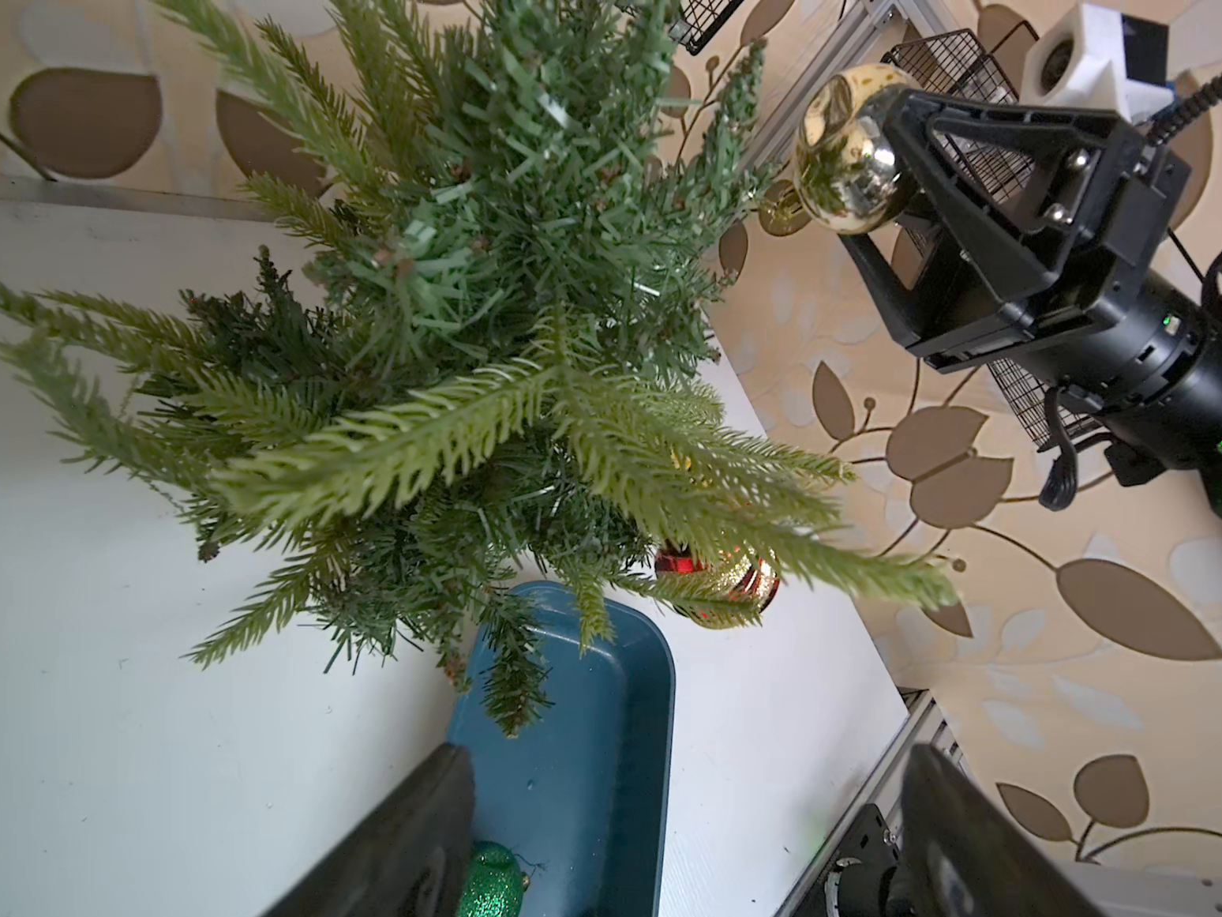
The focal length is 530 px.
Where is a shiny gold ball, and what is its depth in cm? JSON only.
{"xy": [856, 189], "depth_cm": 23.0}
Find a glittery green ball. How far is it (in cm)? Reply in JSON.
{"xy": [498, 883], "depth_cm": 31.8}
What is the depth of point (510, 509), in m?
0.198
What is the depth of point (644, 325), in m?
0.164
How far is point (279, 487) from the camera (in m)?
0.077
